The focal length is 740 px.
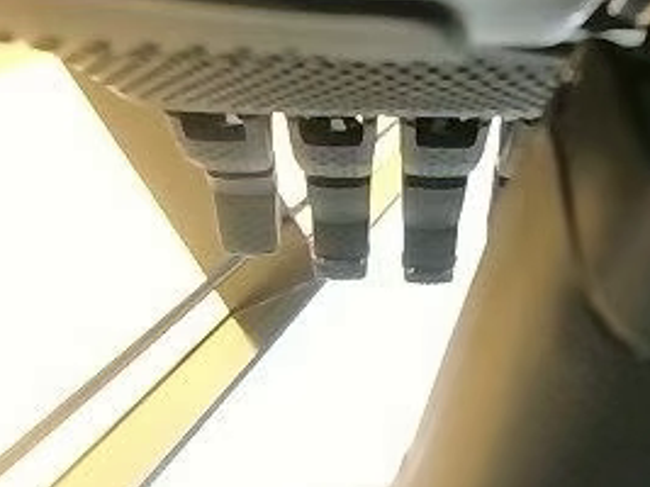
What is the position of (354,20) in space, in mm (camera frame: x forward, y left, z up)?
(62, -3, 18)

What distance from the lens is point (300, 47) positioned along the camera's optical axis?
0.069 meters

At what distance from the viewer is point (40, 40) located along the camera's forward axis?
7.0cm

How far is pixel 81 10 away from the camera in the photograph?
6.3 cm

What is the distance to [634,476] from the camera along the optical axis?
0.058 metres

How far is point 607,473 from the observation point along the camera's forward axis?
0.194ft

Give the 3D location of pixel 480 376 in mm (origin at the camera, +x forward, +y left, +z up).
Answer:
(66, -14, -12)

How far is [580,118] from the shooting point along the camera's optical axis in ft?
0.191

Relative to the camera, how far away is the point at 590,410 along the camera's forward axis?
0.058 m

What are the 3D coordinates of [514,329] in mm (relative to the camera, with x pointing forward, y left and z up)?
(62, -16, -7)

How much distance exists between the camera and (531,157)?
63 mm

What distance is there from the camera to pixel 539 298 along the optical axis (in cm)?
6.0
